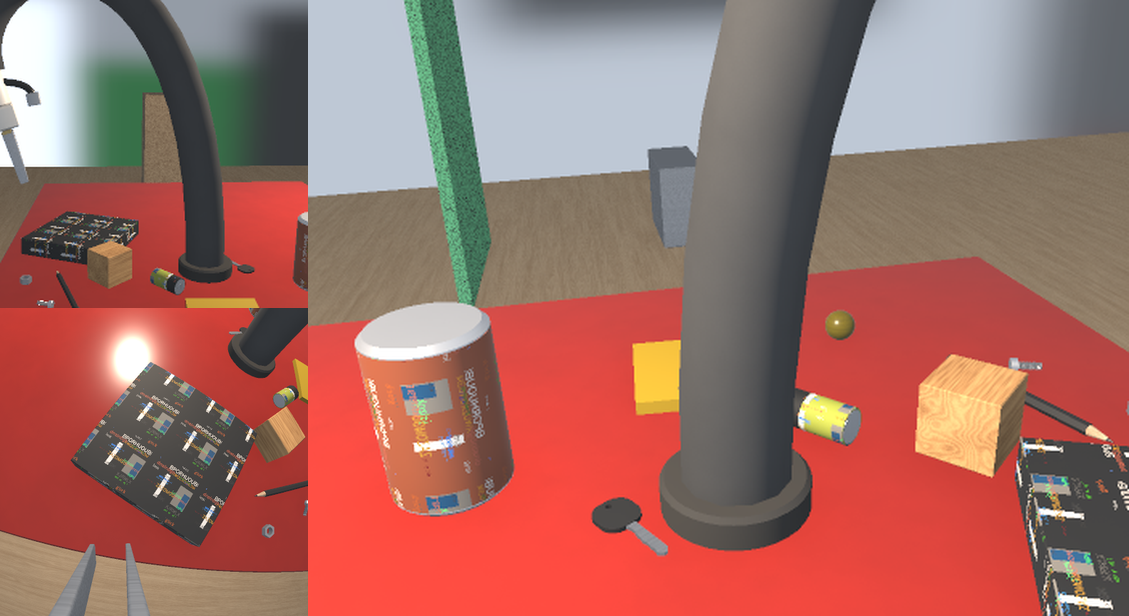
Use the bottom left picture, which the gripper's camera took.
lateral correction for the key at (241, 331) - right
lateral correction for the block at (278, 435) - right
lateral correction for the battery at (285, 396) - right
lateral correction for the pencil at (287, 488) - right
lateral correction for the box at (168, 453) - right
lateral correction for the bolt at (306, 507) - right
